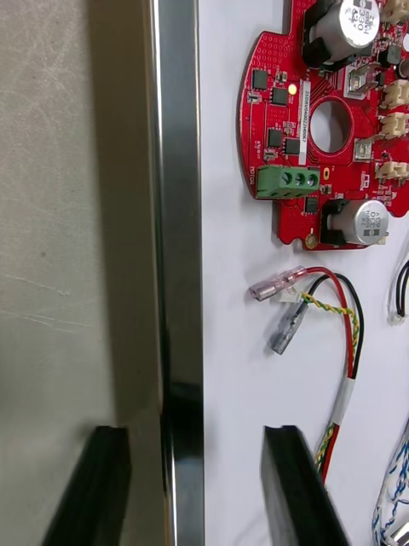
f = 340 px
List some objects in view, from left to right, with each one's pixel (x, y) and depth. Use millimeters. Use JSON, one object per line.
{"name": "red circuit board", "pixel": [342, 177], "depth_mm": 130}
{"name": "wire cable with connectors", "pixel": [354, 328], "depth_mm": 161}

